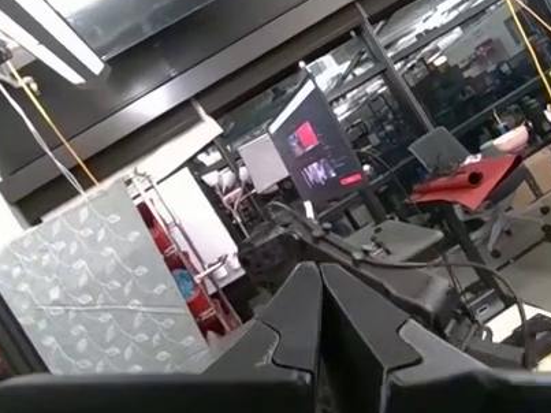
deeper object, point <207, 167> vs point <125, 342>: point <207, 167>
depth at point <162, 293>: 2.23 meters
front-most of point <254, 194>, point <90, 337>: point <90, 337>
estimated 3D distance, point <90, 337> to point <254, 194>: 1.59 meters
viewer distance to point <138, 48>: 3.48 meters
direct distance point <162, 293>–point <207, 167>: 1.54 meters
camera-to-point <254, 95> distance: 3.64 meters
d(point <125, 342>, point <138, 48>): 2.32 meters
